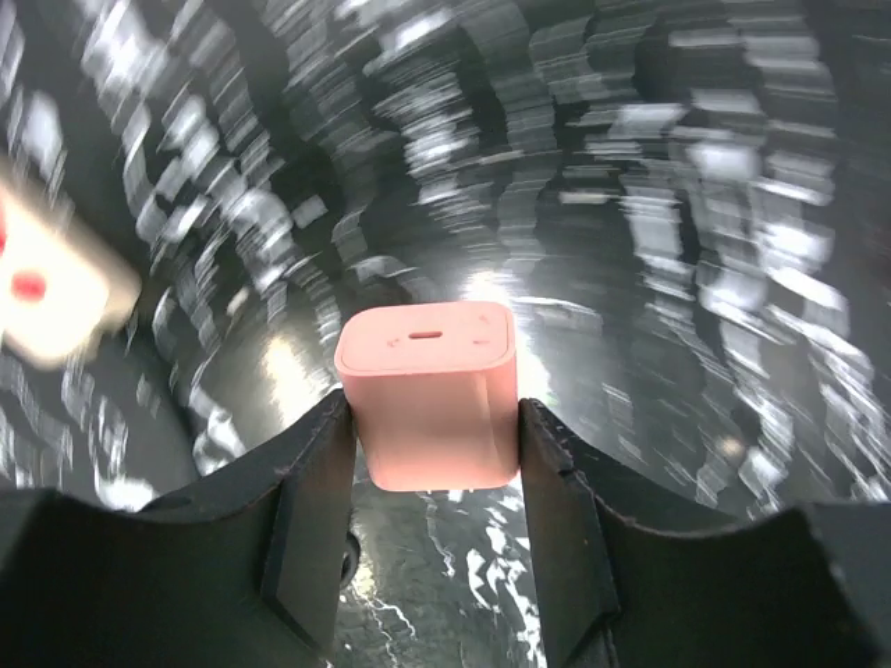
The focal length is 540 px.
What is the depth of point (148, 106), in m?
0.262
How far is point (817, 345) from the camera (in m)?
0.301
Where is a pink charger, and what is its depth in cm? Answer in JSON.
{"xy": [428, 369], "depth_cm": 11.8}
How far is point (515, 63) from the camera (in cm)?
27.0
